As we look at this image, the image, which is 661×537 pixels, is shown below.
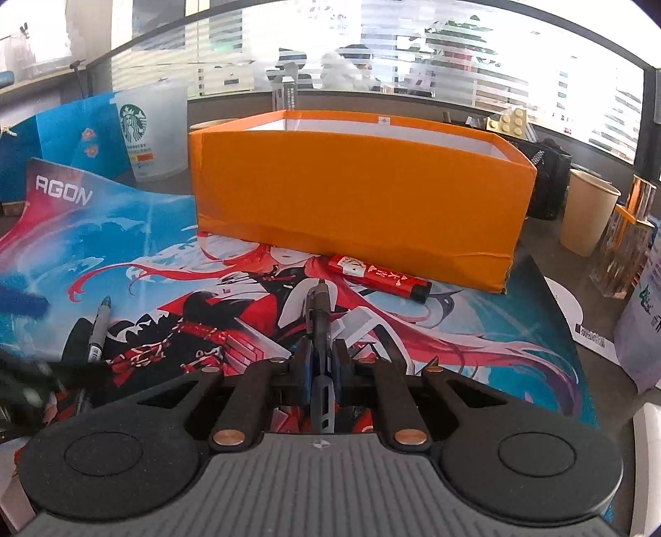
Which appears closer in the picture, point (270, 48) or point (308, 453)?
point (308, 453)

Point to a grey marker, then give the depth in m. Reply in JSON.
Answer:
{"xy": [99, 331], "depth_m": 0.168}

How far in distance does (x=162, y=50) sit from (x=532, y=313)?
860 mm

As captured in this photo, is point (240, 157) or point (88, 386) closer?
point (88, 386)

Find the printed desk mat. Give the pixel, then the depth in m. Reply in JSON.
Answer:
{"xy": [496, 331], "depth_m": 0.181}

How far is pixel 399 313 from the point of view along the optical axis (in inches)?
7.81

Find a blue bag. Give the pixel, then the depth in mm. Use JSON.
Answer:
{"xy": [74, 137], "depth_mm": 396}

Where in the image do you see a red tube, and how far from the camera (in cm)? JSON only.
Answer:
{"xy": [378, 276], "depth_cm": 21.6}

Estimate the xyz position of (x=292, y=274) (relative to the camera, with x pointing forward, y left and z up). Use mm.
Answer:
(235, 20, 0)

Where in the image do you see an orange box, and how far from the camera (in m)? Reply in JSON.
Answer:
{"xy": [360, 186], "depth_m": 0.207}

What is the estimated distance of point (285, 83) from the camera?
1.416 ft

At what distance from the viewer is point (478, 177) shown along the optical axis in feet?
0.565

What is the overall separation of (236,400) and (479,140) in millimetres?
374

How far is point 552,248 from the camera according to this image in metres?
0.285

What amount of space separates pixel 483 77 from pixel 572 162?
0.681 feet

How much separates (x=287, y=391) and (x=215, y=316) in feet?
0.405

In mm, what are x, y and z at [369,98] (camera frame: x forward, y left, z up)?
(460, -87, 300)

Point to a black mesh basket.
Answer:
(545, 181)

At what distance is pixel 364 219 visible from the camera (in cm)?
21.9

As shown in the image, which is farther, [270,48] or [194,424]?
[270,48]

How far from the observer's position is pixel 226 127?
0.926ft

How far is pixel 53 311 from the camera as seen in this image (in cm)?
18.9

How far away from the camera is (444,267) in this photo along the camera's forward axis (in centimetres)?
21.6
